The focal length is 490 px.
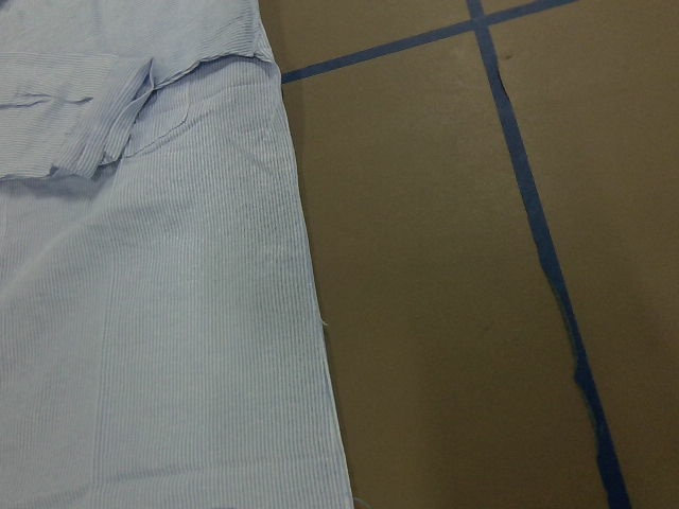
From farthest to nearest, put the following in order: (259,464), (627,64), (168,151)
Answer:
(168,151) > (627,64) > (259,464)

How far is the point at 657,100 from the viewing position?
304 millimetres

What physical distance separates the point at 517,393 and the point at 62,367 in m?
0.299

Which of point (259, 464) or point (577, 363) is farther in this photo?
point (259, 464)

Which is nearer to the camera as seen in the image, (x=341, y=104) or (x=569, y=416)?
(x=569, y=416)

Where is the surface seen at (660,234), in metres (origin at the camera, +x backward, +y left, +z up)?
(-0.276, -0.180, 0.010)

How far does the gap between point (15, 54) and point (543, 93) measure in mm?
490

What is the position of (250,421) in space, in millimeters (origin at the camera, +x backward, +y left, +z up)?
(-296, 54, -102)

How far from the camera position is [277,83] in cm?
37.9

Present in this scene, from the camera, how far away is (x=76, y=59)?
45.5 cm

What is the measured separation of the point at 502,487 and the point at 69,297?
314 mm

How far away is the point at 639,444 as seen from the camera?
244 mm

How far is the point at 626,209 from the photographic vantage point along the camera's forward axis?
285 mm

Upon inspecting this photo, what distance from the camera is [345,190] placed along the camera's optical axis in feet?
1.105

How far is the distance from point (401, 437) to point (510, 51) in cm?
26.7

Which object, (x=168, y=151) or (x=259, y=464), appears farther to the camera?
(x=168, y=151)

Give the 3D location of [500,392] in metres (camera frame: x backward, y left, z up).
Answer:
(-0.269, -0.087, -0.077)

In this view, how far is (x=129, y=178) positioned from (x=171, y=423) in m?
0.188

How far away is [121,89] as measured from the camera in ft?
1.318

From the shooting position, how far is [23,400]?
0.338 metres

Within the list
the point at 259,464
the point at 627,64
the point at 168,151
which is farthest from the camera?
the point at 168,151

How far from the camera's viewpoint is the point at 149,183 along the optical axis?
1.224ft
